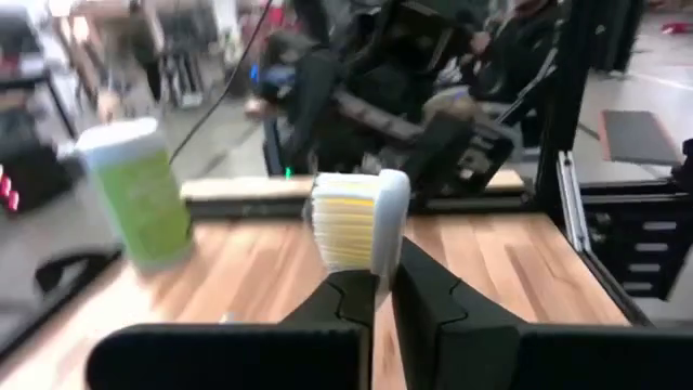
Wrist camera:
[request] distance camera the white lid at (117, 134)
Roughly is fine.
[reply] 0.48m.
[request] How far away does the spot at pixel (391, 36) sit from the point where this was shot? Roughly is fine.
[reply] 0.22m.
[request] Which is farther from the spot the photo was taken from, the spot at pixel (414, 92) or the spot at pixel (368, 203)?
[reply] The spot at pixel (414, 92).
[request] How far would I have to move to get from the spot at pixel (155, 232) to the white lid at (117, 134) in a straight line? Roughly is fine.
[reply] 0.15m.
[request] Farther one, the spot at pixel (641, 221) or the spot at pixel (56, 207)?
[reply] The spot at pixel (56, 207).
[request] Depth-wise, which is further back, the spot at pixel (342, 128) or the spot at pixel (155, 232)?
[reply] The spot at pixel (155, 232).
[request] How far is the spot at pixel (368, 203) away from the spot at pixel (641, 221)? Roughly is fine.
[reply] 0.67m.
